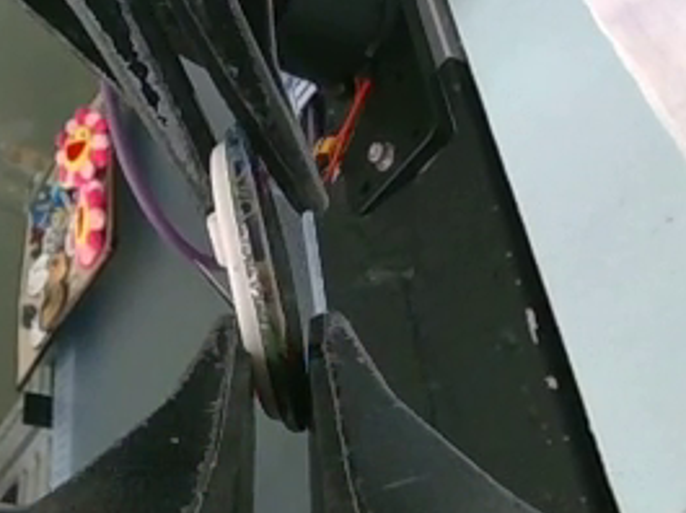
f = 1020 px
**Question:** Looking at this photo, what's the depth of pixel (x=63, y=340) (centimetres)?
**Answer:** 89.5 centimetres

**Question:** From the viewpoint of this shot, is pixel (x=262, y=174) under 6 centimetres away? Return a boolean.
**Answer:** false

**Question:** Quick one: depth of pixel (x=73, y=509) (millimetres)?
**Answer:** 78 millimetres

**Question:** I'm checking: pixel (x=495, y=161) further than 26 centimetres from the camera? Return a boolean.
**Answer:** true

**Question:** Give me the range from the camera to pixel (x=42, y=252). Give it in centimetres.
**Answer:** 93.6 centimetres

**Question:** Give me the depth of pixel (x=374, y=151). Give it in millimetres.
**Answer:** 482 millimetres

